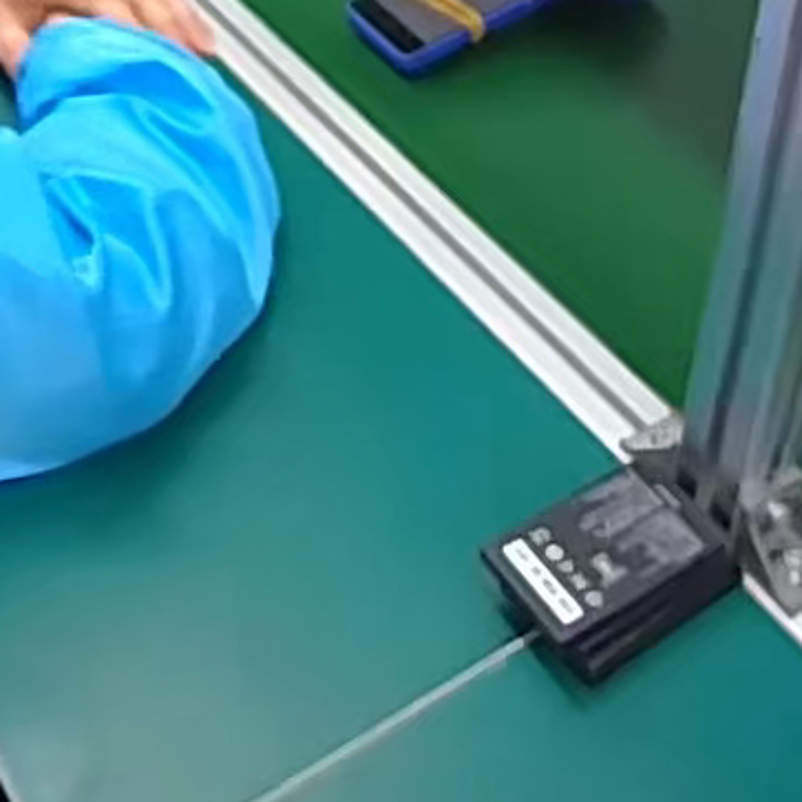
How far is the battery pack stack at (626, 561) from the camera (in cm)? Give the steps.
Endpoints: (516, 628), (695, 503)
Physical span ≈ 9.4 cm
Span in the image = √((695 − 516)² + (628 − 503)²) = 218 px
Focal length ≈ 1460 px
Distance = focal length × physical span / span in the image = 1460 × 9.4 / 218 = 63.0 cm
